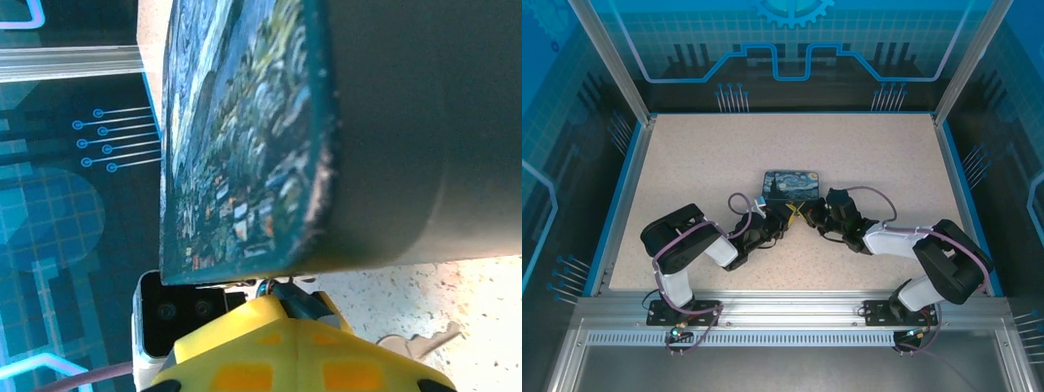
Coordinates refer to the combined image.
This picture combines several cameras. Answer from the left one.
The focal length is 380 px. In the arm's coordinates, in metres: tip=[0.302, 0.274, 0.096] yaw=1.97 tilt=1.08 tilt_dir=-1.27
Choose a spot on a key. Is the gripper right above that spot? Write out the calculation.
Key: at (422, 344)
Where the gripper would land: (515, 253)
Offset right in the image ≈ -0.033 m
Offset up in the image ≈ -0.066 m
Image right, in the arm's axes = (cos(yaw), sin(yaw)) = (cos(1.97), sin(1.97)) = (-0.389, 0.921)
Image up, in the arm's axes = (-sin(yaw), cos(yaw)) = (-0.921, -0.389)
Move = offset right × image right + offset up × image up = -0.033 × (-0.389, 0.921) + (-0.066) × (-0.921, -0.389) = (0.074, -0.005) m
Goal = tip + move = (0.302, 0.274) + (0.074, -0.005) = (0.376, 0.269) m
Distance to move = √(0.074² + (-0.005)²) = 0.074 m
Lined up (within 0.02 m)? 0.074 ≥ 0.02, so no
